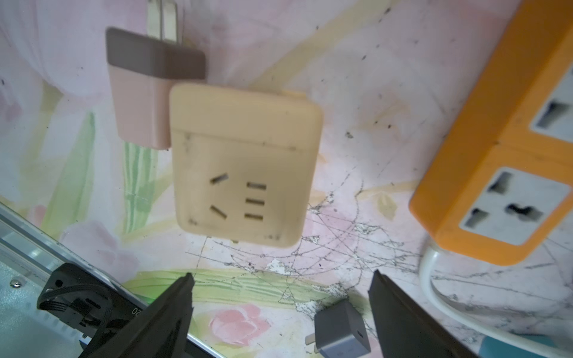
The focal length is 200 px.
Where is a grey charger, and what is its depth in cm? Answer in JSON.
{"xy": [341, 331], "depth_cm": 15.2}
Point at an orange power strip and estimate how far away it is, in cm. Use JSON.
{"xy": [483, 173], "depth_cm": 9.0}
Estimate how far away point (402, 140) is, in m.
0.118
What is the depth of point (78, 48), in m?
0.119
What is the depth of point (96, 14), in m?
0.111
